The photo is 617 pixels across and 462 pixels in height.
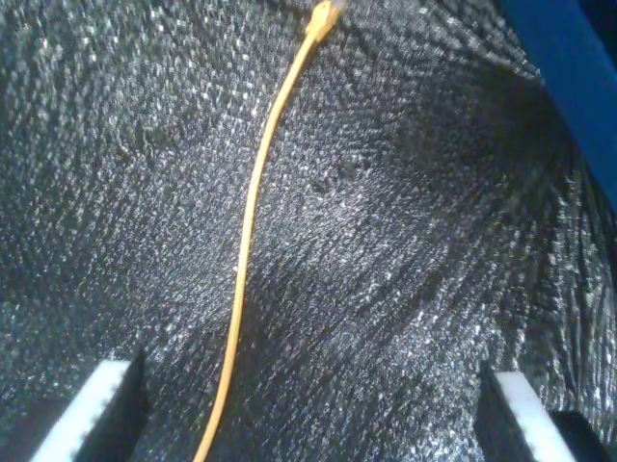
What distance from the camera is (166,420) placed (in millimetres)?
381

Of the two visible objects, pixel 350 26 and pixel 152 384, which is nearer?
pixel 152 384

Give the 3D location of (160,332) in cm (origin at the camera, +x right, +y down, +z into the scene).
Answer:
(-10.3, 6.9, 39.1)

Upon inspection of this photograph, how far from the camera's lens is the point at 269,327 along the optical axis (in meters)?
0.392

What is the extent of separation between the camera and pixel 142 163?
0.411 metres

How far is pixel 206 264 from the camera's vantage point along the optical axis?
15.72 inches

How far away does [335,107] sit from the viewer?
420mm

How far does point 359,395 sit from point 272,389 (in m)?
0.057

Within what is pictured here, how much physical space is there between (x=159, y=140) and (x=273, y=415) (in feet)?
0.669

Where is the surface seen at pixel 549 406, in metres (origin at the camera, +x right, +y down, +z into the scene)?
(0.151, 0.115, 0.383)

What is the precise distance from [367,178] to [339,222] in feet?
0.123

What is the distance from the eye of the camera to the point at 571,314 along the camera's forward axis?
39.4cm

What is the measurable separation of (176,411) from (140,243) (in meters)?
0.114

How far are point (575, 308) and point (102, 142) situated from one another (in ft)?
1.120

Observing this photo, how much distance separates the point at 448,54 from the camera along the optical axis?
1.401 feet

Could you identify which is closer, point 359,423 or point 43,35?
point 359,423

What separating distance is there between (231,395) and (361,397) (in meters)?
0.084

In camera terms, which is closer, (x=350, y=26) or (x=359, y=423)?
(x=359, y=423)

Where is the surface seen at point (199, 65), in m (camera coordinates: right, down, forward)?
(-0.084, -0.117, 0.424)

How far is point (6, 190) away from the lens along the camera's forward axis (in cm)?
40.7

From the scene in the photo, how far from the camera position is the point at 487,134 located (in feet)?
1.372
